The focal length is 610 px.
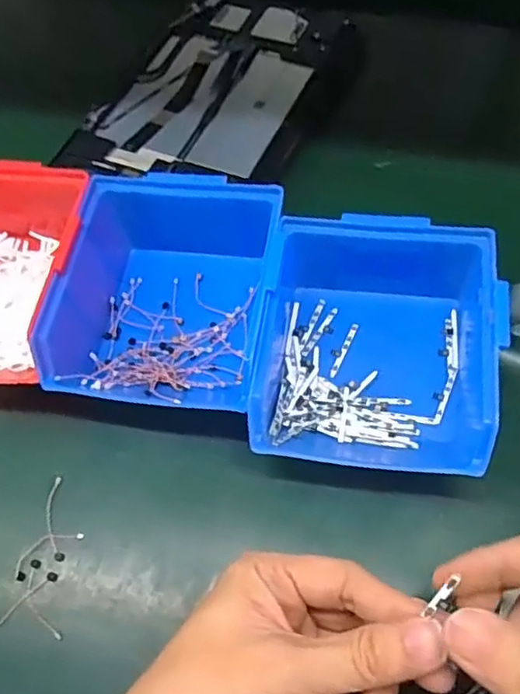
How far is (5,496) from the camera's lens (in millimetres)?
358

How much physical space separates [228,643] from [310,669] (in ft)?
0.106

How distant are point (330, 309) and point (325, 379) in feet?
0.165

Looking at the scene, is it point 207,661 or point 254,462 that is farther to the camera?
point 254,462

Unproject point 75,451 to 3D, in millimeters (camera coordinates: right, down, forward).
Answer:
(-110, 63, 366)

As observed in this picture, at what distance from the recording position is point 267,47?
1.696 ft

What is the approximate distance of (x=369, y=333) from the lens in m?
0.385

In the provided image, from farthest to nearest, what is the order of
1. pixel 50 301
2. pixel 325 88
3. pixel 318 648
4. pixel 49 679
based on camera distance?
pixel 325 88 > pixel 50 301 > pixel 49 679 > pixel 318 648

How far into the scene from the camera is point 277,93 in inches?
19.08

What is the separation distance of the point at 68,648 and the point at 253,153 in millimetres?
343

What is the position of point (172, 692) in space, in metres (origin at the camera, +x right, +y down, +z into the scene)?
(-0.032, 0.128, 0.219)

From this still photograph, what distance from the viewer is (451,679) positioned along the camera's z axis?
215mm

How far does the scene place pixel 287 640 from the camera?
0.719 ft

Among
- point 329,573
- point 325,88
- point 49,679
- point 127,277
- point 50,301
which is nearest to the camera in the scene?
point 329,573

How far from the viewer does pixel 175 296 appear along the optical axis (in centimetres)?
41.2

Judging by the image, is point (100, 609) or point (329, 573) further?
point (100, 609)

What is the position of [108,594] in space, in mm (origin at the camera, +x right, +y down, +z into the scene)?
(-82, 134, 324)

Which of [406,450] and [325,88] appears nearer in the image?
[406,450]

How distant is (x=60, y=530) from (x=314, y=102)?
1.184 feet

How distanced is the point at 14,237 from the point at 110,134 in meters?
0.107

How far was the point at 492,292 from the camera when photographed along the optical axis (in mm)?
320

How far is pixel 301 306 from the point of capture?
39.7 cm

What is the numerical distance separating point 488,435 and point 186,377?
0.178 m
